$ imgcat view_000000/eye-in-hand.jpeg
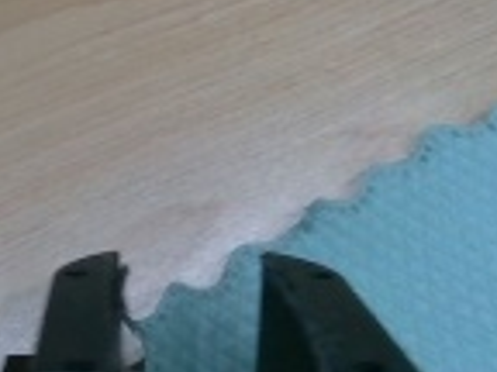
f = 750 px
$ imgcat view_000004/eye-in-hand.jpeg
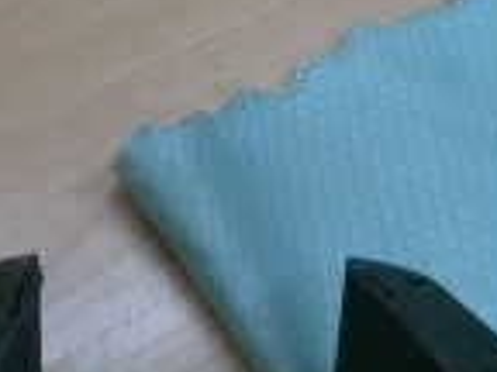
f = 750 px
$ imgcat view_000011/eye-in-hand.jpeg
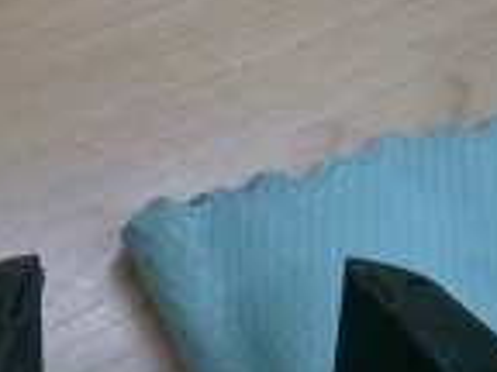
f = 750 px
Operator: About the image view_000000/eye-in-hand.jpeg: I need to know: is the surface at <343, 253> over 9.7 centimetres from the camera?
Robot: Yes
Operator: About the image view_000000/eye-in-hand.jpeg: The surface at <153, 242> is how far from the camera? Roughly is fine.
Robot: 12 centimetres
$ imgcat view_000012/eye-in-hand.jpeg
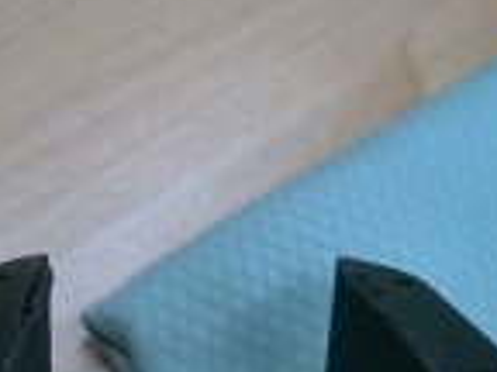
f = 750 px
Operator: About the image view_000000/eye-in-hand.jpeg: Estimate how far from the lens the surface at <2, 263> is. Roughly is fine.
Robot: 11 centimetres
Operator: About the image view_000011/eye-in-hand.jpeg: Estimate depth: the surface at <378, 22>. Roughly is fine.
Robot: 17 centimetres
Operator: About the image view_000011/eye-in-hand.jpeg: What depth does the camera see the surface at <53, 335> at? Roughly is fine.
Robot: 12 centimetres
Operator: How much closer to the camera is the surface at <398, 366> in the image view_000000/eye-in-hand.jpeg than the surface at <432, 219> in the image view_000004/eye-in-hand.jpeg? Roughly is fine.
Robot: 6 centimetres
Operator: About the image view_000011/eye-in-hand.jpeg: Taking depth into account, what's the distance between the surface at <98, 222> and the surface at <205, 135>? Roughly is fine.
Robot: 3 centimetres
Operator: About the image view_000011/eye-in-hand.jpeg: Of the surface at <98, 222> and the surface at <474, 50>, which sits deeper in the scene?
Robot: The surface at <474, 50>
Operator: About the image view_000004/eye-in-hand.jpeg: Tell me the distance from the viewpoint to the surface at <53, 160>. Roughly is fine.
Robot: 13 centimetres
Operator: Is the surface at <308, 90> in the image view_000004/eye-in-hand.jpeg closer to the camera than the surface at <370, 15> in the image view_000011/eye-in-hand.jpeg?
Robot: Yes
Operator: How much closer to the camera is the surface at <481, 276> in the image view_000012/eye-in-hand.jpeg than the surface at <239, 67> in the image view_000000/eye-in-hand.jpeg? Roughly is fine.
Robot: 3 centimetres
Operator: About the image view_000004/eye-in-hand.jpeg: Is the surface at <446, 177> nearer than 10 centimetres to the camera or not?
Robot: No
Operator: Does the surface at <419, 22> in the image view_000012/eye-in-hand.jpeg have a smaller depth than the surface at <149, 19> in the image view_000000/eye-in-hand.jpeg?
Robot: No
